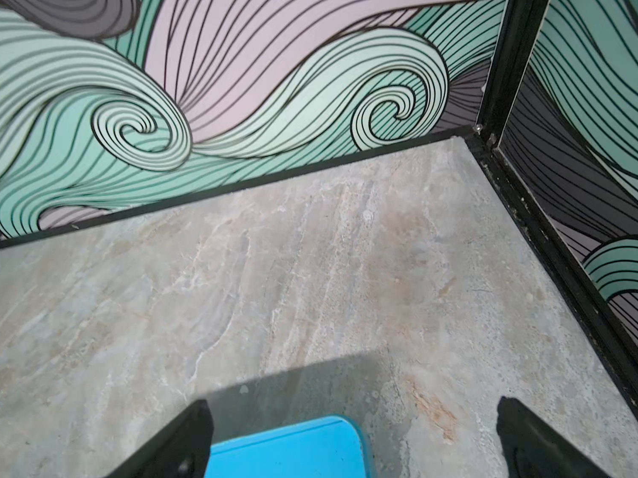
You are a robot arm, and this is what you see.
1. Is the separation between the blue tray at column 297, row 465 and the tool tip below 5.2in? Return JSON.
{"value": false}
